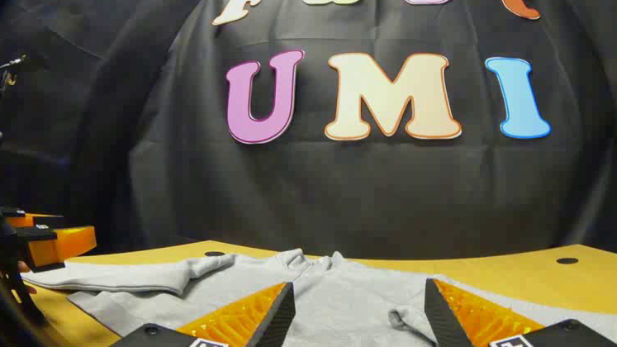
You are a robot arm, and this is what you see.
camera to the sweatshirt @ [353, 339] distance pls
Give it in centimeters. 24.2 cm, roughly.
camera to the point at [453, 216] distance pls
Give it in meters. It's 0.601 m away.
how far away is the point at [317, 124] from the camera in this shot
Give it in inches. Estimated at 28.7 in.
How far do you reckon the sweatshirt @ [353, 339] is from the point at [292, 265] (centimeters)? roughly 32.7 cm
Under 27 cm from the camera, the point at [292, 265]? No.
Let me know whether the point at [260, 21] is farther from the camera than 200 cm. No.
